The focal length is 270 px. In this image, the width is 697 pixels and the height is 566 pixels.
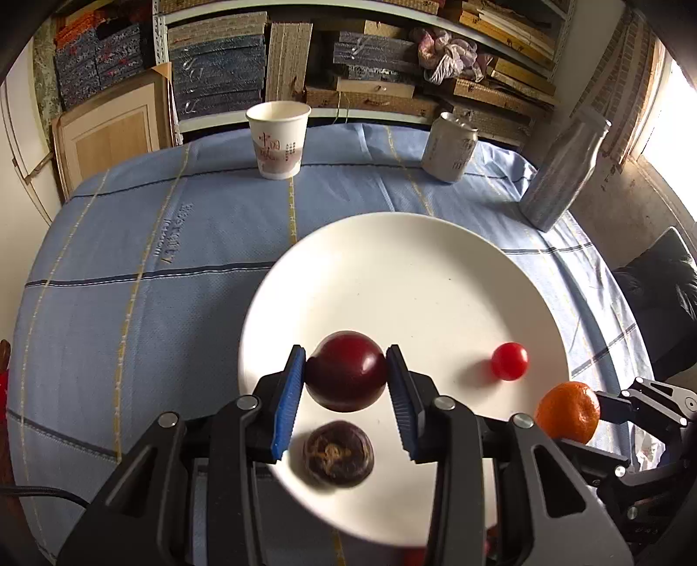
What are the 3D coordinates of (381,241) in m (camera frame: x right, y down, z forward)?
(0.032, -0.039, 0.227)

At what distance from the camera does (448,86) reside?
84.2cm

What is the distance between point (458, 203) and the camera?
315 millimetres

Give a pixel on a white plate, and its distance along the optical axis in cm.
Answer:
[417,278], 22.6 cm

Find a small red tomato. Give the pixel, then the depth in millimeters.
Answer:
[509,360], 165 millimeters

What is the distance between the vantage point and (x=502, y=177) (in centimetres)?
38.6

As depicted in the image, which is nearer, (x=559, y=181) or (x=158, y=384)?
(x=158, y=384)

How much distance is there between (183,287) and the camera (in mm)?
202

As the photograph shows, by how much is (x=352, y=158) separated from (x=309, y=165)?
0.064 meters

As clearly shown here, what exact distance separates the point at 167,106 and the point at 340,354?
111.4 centimetres

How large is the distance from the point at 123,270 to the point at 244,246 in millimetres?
135

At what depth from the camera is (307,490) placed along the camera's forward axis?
0.356 feet

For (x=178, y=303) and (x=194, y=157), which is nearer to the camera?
(x=178, y=303)

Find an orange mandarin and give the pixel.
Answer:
(569, 412)

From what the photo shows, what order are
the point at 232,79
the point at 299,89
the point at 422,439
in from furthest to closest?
the point at 299,89
the point at 232,79
the point at 422,439

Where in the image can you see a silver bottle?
(562,170)

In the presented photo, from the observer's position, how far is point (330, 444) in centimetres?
12.6

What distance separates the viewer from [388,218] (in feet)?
0.741

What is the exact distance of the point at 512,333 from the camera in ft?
0.674

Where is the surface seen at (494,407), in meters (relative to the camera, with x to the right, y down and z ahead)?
(0.116, 0.093, 0.169)

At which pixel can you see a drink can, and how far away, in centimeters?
(448, 145), 29.3 centimeters

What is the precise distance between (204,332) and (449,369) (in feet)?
0.615

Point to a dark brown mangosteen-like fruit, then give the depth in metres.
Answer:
[337, 453], 0.122 metres
